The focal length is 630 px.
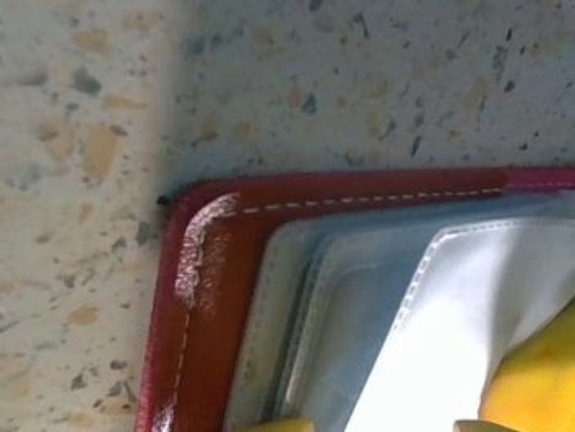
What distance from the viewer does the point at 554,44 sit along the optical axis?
0.095 m

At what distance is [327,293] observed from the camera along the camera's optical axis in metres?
0.086

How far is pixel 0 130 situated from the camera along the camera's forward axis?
59 millimetres

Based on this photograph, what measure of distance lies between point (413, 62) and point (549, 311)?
0.243 ft

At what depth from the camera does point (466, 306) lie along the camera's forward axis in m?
0.108

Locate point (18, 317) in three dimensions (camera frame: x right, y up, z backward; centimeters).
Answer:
(-2.8, -1.1, -7.0)

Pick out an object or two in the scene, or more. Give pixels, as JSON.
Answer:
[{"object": "pale clear pocket leaf", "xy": [470, 286]}]

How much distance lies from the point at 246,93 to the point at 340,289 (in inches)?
1.24

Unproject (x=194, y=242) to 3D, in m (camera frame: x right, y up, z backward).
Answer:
(-0.010, -0.003, -0.073)

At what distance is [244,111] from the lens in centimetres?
7.2

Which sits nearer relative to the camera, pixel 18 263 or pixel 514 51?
pixel 18 263

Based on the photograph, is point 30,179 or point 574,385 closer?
point 30,179

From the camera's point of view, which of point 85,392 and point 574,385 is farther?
point 574,385

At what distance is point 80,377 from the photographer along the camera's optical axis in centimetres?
7.8

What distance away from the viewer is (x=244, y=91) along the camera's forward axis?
7.0cm

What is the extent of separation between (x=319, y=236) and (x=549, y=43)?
0.049m

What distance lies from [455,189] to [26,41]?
2.46 inches

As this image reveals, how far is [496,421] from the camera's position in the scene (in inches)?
5.24
